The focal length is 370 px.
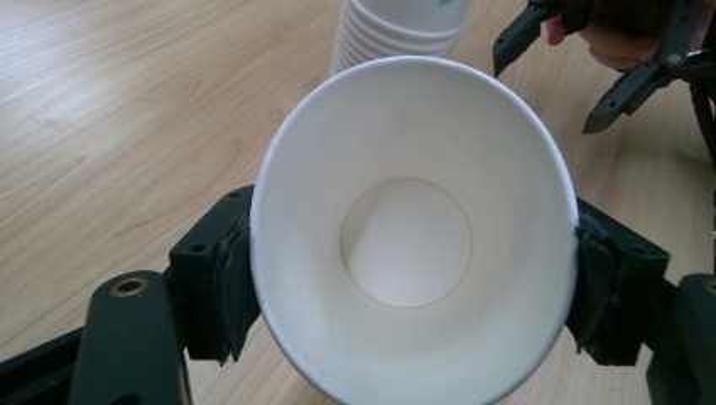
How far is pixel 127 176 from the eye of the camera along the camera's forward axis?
0.228 metres

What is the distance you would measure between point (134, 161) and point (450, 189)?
208 mm

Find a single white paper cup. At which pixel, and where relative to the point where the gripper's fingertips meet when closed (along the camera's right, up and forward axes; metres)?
(414, 245), offset (0.010, -0.013, 0.017)

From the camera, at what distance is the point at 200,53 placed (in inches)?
11.79

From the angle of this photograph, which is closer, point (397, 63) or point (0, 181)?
point (397, 63)

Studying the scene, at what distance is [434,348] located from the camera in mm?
92

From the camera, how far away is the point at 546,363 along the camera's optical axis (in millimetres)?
219

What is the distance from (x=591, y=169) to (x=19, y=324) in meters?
0.406

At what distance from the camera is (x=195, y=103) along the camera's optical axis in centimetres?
27.0

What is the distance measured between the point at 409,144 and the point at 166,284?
76 mm

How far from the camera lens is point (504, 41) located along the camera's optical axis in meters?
0.227

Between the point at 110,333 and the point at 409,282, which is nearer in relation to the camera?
the point at 110,333

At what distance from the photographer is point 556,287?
0.081 m

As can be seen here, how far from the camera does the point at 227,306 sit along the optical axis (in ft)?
0.239

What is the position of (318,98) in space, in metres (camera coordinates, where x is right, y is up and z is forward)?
(-0.009, 0.025, 0.087)

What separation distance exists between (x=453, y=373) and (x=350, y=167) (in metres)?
0.064

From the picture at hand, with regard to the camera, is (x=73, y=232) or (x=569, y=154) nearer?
(x=73, y=232)

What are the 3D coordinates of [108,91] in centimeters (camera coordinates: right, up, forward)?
(-17.8, 7.9, 26.0)
